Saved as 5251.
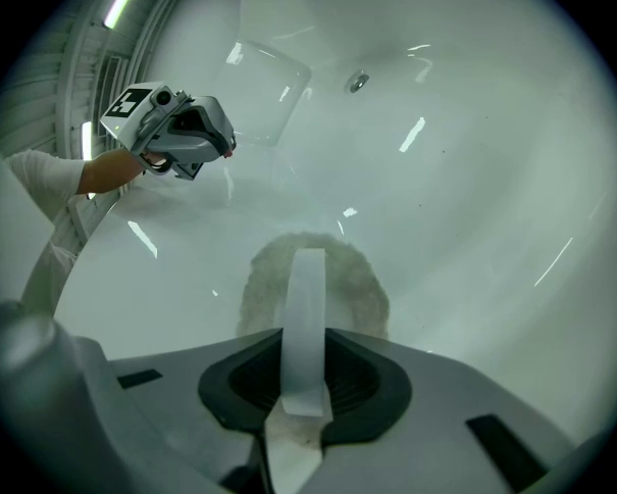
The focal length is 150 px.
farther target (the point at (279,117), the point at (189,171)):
the point at (279,117)
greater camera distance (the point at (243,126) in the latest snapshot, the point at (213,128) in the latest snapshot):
the point at (243,126) in the latest snapshot
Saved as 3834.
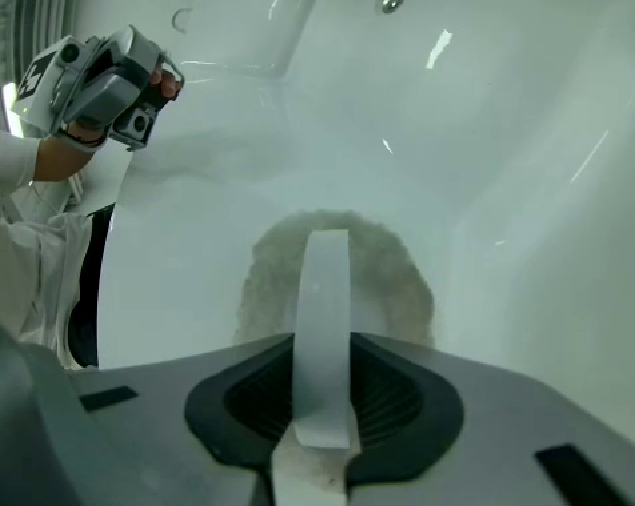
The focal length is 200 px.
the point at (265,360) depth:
7.5 cm
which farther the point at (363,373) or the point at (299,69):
the point at (299,69)
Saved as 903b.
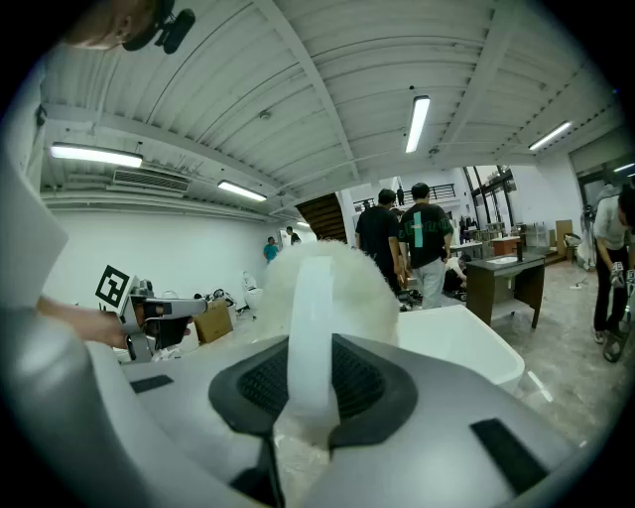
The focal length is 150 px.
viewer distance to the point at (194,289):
245.2 cm
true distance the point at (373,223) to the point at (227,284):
330.4 cm
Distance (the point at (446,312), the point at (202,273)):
375.2 cm
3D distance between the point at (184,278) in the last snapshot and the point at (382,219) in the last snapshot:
344.1 cm
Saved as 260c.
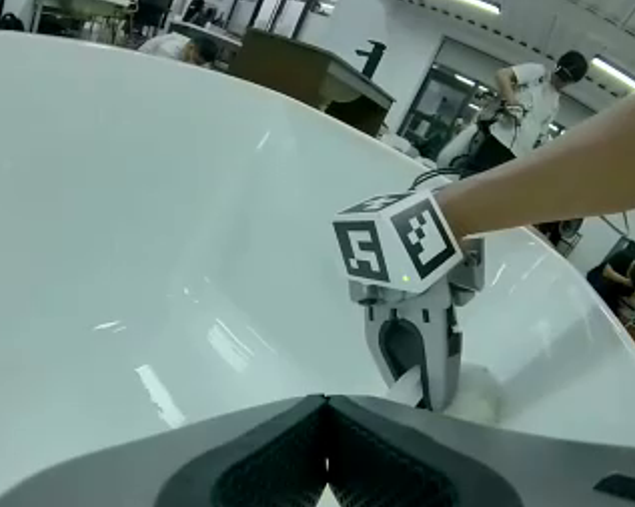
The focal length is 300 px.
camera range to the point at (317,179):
59.4 cm
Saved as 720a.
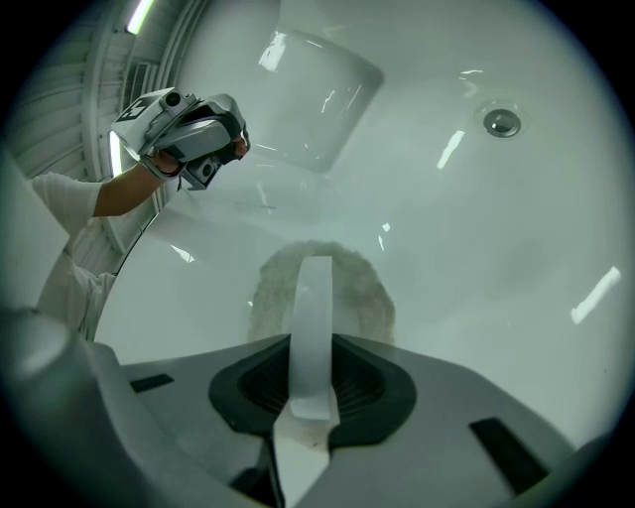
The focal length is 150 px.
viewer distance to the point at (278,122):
49.2 cm
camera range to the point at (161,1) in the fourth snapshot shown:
307.3 cm
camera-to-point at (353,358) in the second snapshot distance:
9.1 cm
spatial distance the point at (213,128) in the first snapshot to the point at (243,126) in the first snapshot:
84.1 cm
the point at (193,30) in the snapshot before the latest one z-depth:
230.3 cm
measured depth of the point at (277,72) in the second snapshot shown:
66.8 cm
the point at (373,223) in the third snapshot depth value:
166.6 cm
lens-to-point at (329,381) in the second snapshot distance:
8.3 cm
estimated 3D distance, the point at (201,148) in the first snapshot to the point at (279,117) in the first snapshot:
80.7 cm
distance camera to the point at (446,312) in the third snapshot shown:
81.7 cm
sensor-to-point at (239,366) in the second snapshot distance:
7.0 cm
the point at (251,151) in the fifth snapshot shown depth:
54.4 cm
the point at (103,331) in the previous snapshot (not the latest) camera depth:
47.0 cm
